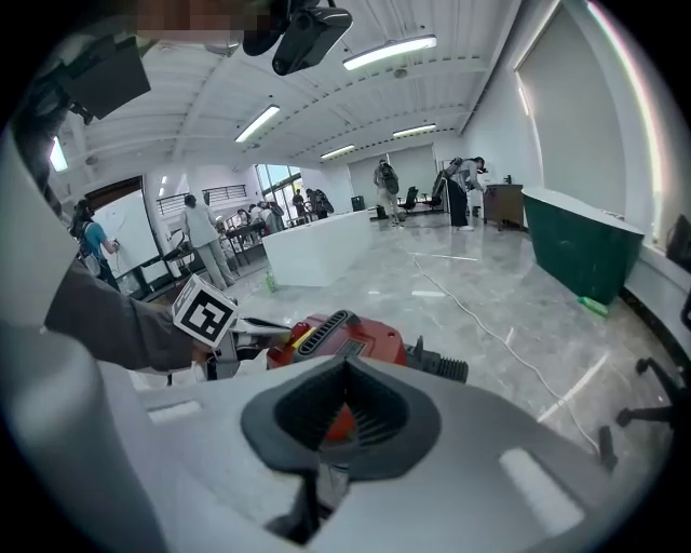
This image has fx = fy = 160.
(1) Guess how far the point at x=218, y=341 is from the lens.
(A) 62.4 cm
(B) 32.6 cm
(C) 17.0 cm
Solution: C
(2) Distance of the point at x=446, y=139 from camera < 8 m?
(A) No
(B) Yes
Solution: B
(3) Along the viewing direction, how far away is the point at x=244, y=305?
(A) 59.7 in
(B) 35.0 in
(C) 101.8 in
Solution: A
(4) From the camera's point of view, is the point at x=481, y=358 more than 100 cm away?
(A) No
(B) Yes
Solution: A
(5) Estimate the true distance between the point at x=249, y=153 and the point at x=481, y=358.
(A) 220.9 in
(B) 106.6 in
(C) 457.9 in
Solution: A
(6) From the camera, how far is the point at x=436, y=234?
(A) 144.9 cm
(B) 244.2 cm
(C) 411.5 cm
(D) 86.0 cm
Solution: B
